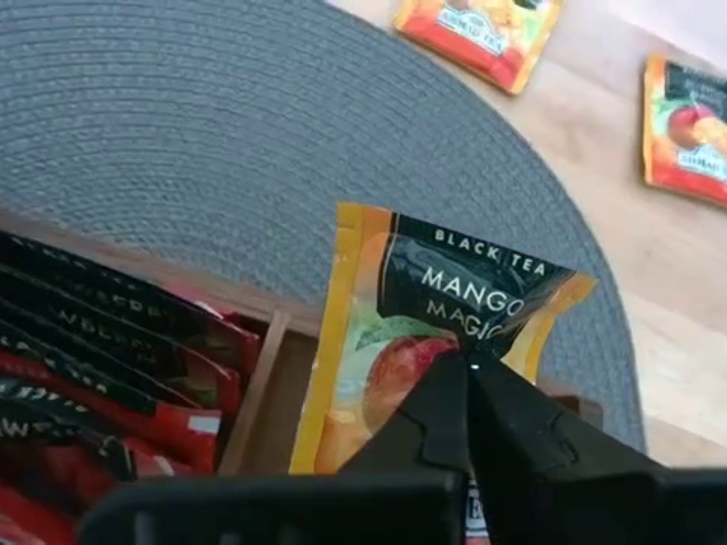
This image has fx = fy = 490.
[request] depth from camera for the orange-yellow mango tea packet at <409, 309>
Answer in a sentence.
[reply] Measured from the camera, the orange-yellow mango tea packet at <409, 309> is 11.0 centimeters away.
[request] For the point at <502, 191> and the point at <458, 433>, how much farther from the camera is the first? Answer in a sentence.
[reply] From the camera, the point at <502, 191> is more distant than the point at <458, 433> by 14.0 centimeters.
[request] How far is the point at <293, 180> from where the picture was taken? Answer in a sentence.
[reply] In this image, the depth of the point at <293, 180> is roughly 19.8 centimeters.
[request] What distance is the point at <29, 457> from the camera at? Answer in a sentence.
[reply] The camera sees the point at <29, 457> at a depth of 11.0 centimeters.
[request] Checking: how far is the point at <73, 453> from my camera right now? Answer in a sentence.
[reply] The distance from the camera to the point at <73, 453> is 11.2 centimeters.
[request] How far from the camera would you say the point at <692, 202> is? Answer in a sentence.
[reply] From the viewpoint of this photo, the point at <692, 202> is 21.8 centimeters away.
